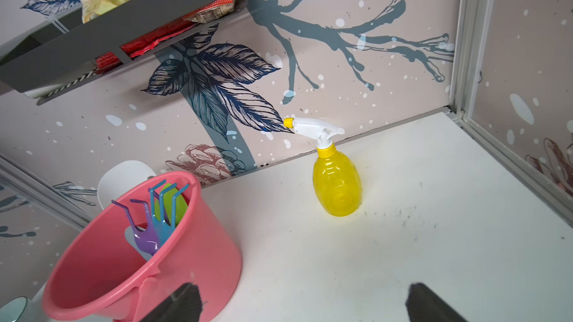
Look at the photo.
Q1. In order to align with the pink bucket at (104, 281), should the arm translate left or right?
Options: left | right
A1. left

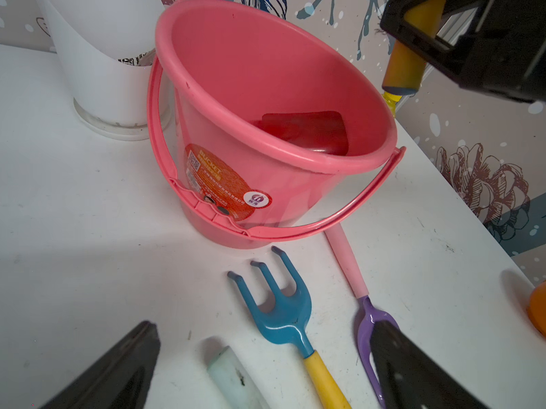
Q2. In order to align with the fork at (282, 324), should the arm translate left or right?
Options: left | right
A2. right

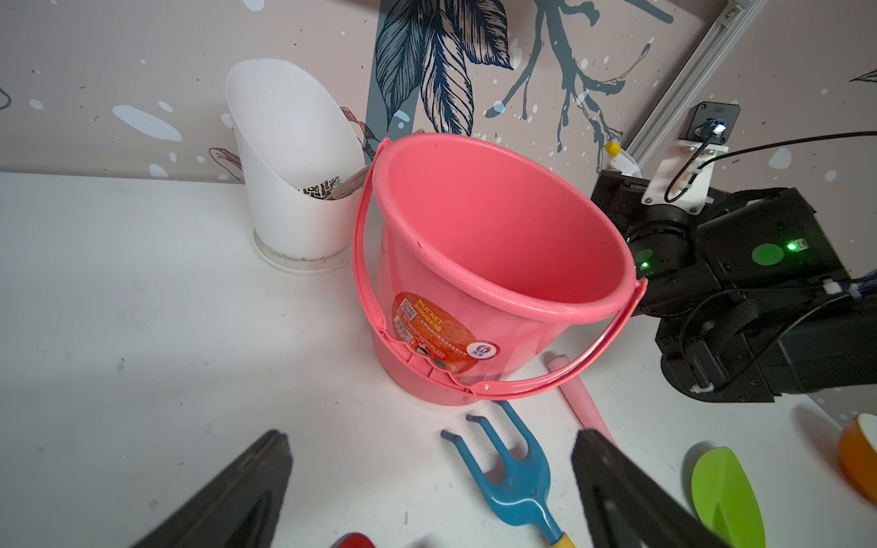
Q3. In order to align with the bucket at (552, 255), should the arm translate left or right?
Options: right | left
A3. right

